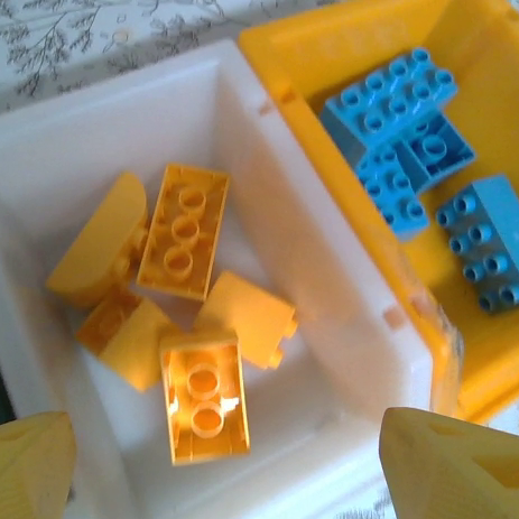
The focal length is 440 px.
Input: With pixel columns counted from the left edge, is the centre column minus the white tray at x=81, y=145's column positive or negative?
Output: Positive.
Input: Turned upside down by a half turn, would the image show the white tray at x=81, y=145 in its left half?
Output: No.
